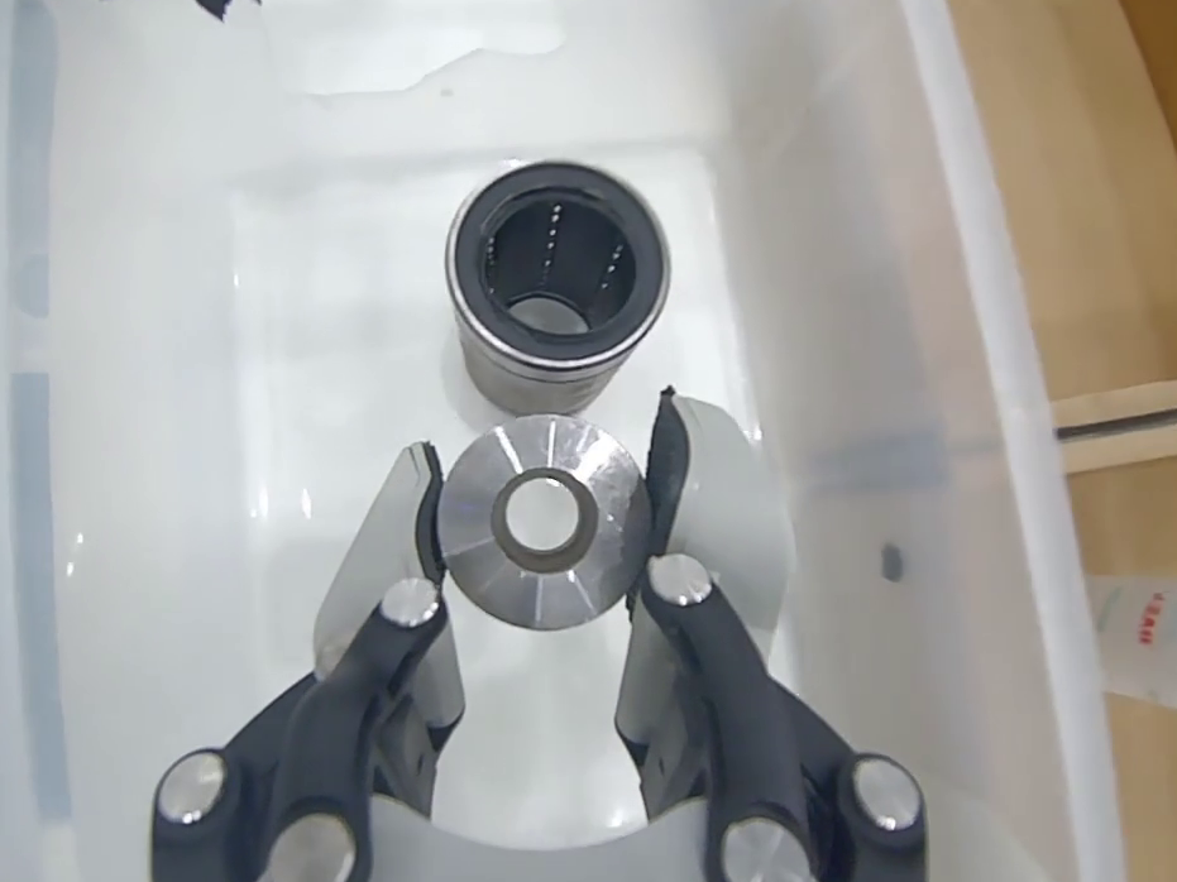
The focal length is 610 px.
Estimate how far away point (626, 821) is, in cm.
18.7
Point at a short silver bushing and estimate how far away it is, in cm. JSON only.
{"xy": [555, 255], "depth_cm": 17.0}
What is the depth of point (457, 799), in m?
0.184
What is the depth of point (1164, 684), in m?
0.160
